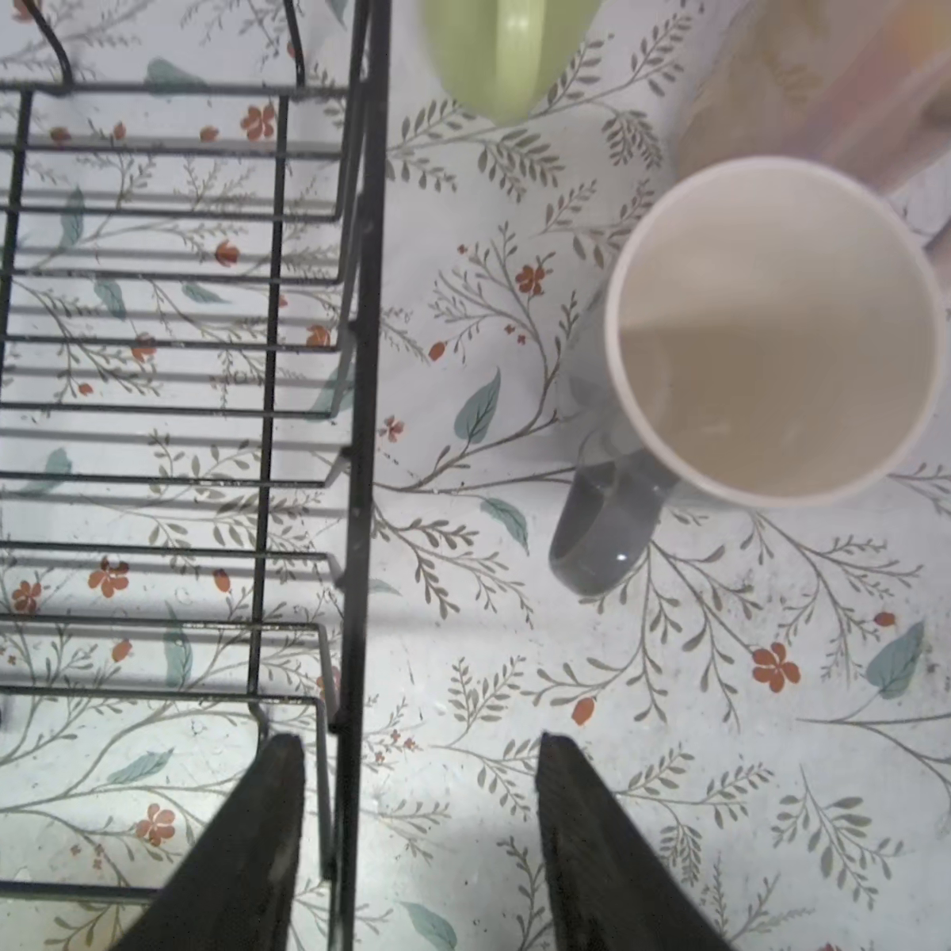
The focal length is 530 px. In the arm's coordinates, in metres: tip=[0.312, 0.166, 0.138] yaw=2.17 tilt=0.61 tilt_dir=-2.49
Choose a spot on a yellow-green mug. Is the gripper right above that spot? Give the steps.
Yellow-green mug: pixel (502, 47)
Where the gripper would land: (434, 644)
Error right in the picture ~ 0.021 m
Error up in the picture ~ 0.172 m
Picture right, in the arm's axes = (cos(yaw), sin(yaw)) = (cos(2.17), sin(2.17)) = (-0.564, 0.826)
Picture up, in the arm's axes = (-sin(yaw), cos(yaw)) = (-0.826, -0.564)
Move = error right * picture right + error up * picture up = 0.021 * (-0.564, 0.826) + 0.172 * (-0.826, -0.564) = (-0.154, -0.080) m
Target = tip + move = (0.312, 0.166) + (-0.154, -0.080) = (0.158, 0.086) m
Length of the move = sqrt((-0.154)**2 + (-0.080)**2) = 0.174 m
Lined up (within 0.02 m)? 0.174 >= 0.02, so no
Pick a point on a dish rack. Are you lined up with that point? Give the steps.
Dish rack: pixel (22, 305)
Where the gripper would land: (434, 644)
Error right in the picture ~ -0.187 m
Error up in the picture ~ 0.136 m
Picture right, in the arm's axes = (cos(yaw), sin(yaw)) = (cos(2.17), sin(2.17)) = (-0.564, 0.826)
Picture up, in the arm's axes = (-sin(yaw), cos(yaw)) = (-0.826, -0.564)
Move = error right * picture right + error up * picture up = -0.187 * (-0.564, 0.826) + 0.136 * (-0.826, -0.564) = (-0.007, -0.231) m
Target = tip + move = (0.312, 0.166) + (-0.007, -0.231) = (0.305, -0.065) m
Length of the move = sqrt((-0.007)**2 + (-0.231)**2) = 0.231 m
Lined up (within 0.02 m)? 0.231 >= 0.02, so no
